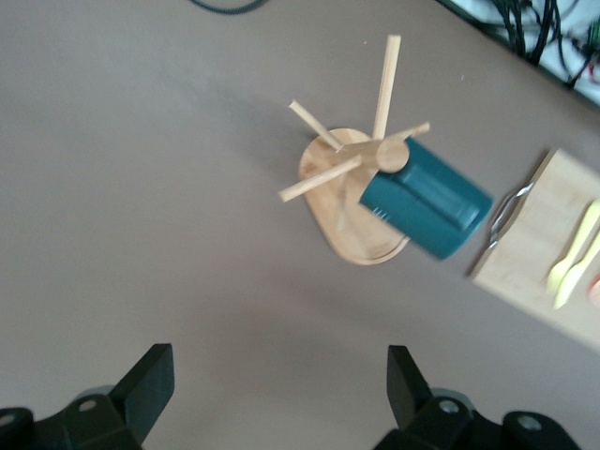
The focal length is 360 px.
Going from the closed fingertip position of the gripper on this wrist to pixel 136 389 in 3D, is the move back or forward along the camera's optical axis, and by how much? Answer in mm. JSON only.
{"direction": "back", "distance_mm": 48}

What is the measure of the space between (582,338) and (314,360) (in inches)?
18.68

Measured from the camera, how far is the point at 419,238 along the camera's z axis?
0.33 metres

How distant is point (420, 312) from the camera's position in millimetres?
610

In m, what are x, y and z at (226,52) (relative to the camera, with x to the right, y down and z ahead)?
(-0.107, -0.246, 0.506)

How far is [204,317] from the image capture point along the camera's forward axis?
1.902 feet

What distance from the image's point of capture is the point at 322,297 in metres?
0.59

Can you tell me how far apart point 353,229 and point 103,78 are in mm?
416

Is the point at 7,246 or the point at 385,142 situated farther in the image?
the point at 7,246

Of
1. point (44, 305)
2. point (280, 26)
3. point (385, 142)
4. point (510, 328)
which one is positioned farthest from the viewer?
point (510, 328)

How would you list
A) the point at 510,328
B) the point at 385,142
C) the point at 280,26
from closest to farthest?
the point at 385,142
the point at 280,26
the point at 510,328

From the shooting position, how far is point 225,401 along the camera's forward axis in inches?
24.11

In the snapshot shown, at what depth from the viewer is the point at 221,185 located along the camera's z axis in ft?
1.77

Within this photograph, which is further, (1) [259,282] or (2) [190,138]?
(1) [259,282]

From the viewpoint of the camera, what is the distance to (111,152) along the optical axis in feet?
1.70

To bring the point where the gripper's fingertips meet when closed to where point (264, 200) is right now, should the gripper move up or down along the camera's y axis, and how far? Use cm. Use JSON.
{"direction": "up", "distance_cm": 10.6}

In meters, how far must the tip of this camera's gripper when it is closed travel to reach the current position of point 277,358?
0.47

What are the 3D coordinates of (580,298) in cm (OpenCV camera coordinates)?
(47.3, 11.9, 61.3)

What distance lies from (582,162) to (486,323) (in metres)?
0.30

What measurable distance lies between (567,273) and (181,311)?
0.63 metres

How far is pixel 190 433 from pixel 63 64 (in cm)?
60.5

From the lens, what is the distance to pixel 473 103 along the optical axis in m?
0.55

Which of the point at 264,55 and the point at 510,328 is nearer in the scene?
the point at 264,55

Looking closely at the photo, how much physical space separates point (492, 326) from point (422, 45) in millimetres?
475

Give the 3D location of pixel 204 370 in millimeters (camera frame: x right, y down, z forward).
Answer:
(-162, 234, 598)

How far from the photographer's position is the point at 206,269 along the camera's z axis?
22.23 inches

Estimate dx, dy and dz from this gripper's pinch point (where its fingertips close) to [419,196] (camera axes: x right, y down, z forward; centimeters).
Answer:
(10.6, -8.9, 13.3)
